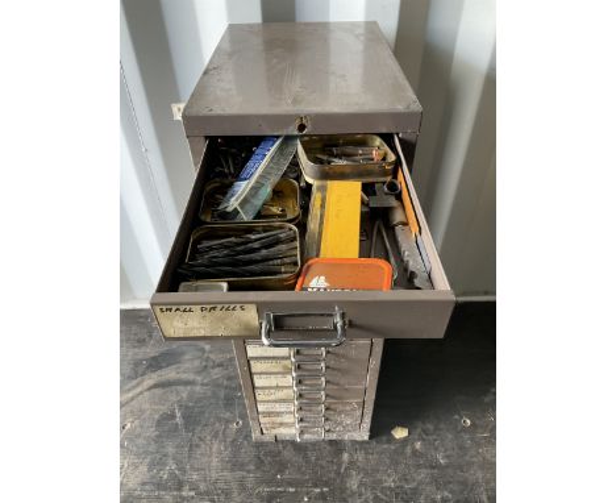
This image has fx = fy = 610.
* **the bundle of drill bits at (244, 256) z-depth:** 59.8cm
* **which farther the rusty metal tin at (345, 169) or the orange plastic container:** the rusty metal tin
* **the bundle of drill bits at (244, 256) longest visible dimension:** 11.7cm
* **the rusty metal tin at (345, 169) major axis length:** 10.8cm
* **distance between the orange plastic container at (345, 274) and the bundle of drill bits at (244, 256):** 10.2cm
